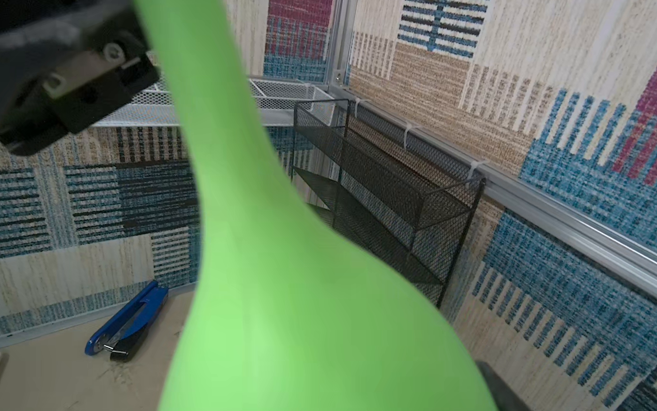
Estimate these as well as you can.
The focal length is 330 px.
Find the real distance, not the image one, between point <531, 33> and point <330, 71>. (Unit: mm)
approximately 397 millimeters
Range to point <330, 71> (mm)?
approximately 690 millimeters
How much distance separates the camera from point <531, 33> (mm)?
approximately 383 millimeters
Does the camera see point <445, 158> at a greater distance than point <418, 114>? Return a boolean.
false
